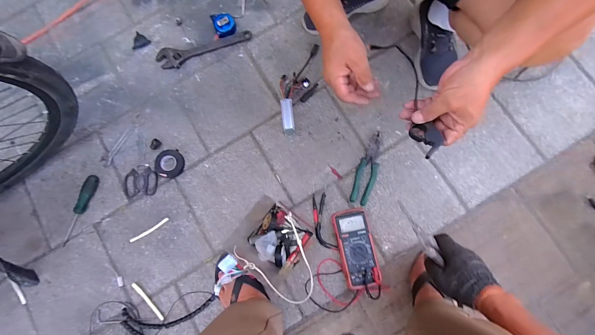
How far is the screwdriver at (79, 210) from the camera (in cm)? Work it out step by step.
Edge pixels: (97, 176), (62, 246)
Actual size across the line of sight ~ 21.6 cm
Apparent size = sqrt((97 - 62)**2 + (246 - 176)**2) = 78 px
Focal length ~ 280 px
Depth = focal length * actual size / apparent size = 280 * 21.6 / 78 = 77.5 cm
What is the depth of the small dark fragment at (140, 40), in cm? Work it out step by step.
Edge pixels: (133, 41), (151, 41)
Actual size across the line of sight ~ 5.4 cm
Apparent size = 151 - 133 = 18 px
Depth = focal length * actual size / apparent size = 280 * 5.4 / 18 = 84.0 cm
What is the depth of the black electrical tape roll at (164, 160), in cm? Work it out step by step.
Edge pixels: (154, 164), (185, 164)
Actual size across the line of sight ~ 8.7 cm
Apparent size = 185 - 154 = 31 px
Depth = focal length * actual size / apparent size = 280 * 8.7 / 31 = 78.6 cm
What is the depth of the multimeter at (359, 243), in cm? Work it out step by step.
Edge pixels: (345, 209), (364, 287)
Actual size across the line of sight ~ 20.3 cm
Apparent size = sqrt((364 - 345)**2 + (287 - 209)**2) = 80 px
Depth = focal length * actual size / apparent size = 280 * 20.3 / 80 = 71.0 cm
